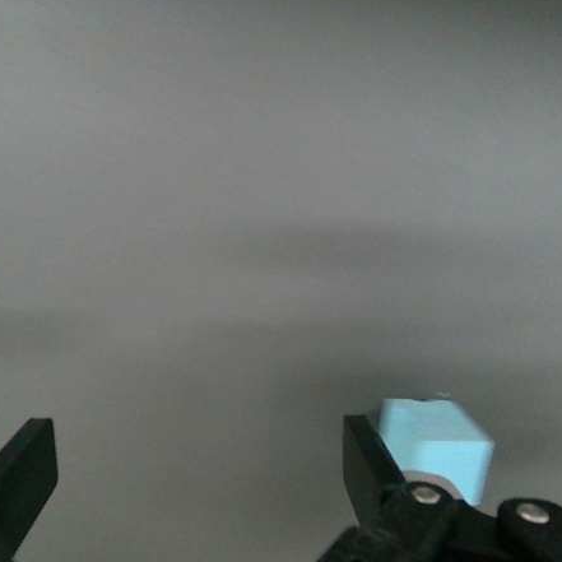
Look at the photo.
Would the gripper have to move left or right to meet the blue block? Looks like right.
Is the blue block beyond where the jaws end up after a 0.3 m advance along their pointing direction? no
